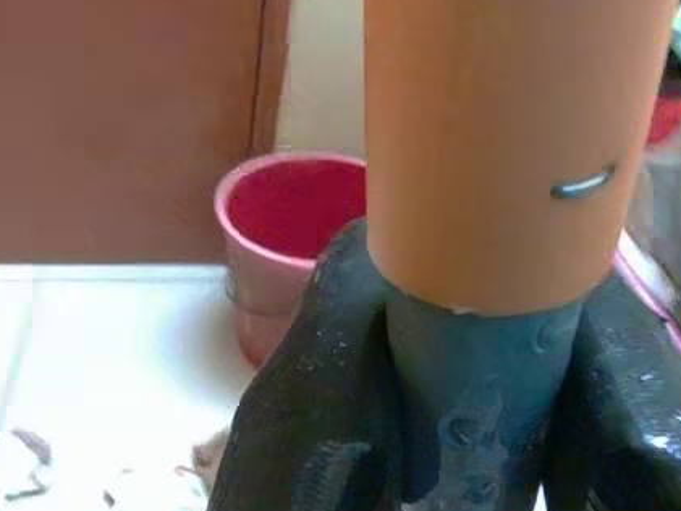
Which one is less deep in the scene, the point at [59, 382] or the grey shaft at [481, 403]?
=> The grey shaft at [481, 403].
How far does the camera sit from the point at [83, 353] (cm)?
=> ~102.8 centimetres.
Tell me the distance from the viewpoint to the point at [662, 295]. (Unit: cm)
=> ~81.9 centimetres.
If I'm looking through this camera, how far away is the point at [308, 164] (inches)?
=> ~40.8 inches.
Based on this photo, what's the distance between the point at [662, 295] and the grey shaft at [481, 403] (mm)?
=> ~855 millimetres.
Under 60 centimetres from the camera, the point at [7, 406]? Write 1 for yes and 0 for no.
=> 0
